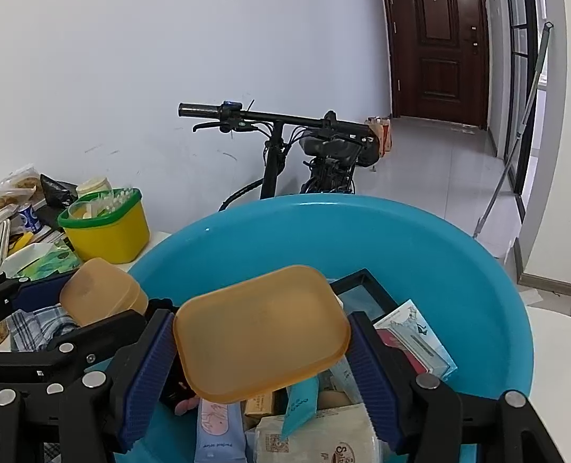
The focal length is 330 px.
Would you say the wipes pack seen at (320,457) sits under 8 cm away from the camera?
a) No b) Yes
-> a)
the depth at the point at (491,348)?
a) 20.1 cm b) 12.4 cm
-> a)
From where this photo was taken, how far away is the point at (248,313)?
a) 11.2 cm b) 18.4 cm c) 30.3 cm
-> a)
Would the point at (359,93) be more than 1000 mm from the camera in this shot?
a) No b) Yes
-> b)
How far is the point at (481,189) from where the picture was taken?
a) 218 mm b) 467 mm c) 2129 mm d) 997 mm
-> c)
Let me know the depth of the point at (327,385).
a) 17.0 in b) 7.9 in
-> b)
